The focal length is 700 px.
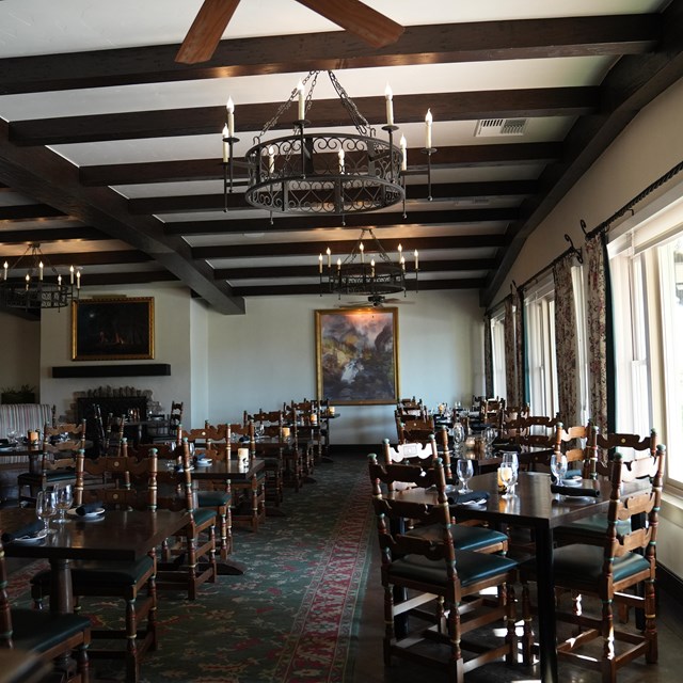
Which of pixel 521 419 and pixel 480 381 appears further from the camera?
pixel 480 381

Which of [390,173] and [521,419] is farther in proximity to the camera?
[521,419]

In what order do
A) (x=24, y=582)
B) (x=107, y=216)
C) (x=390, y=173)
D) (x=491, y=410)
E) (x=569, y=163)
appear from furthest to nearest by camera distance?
(x=491, y=410)
(x=107, y=216)
(x=569, y=163)
(x=24, y=582)
(x=390, y=173)

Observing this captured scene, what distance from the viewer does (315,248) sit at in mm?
10586

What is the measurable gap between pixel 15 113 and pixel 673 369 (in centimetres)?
553

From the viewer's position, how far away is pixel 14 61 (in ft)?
15.0

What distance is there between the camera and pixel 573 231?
24.0 ft

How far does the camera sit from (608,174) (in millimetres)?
6023

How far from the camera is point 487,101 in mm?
5445

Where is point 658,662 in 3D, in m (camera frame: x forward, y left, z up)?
(3.48, -1.57, -1.58)

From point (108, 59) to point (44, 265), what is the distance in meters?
7.95

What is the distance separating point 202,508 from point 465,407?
8.99 metres

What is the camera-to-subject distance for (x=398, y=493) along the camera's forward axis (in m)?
4.04

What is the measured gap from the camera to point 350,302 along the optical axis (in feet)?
45.9

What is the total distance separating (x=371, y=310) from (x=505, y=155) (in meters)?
7.32

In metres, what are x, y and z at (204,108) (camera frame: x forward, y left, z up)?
(5.61, 1.09, 1.86)

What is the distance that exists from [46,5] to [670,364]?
4.84 meters

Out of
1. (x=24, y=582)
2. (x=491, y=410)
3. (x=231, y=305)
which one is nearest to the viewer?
(x=24, y=582)

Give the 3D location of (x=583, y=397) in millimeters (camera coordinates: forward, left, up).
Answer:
(7062, -2423, -562)

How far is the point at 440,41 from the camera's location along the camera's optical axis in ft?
14.0

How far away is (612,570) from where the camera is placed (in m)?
3.21

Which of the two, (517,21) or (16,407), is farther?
(16,407)

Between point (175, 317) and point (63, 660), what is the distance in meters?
10.7
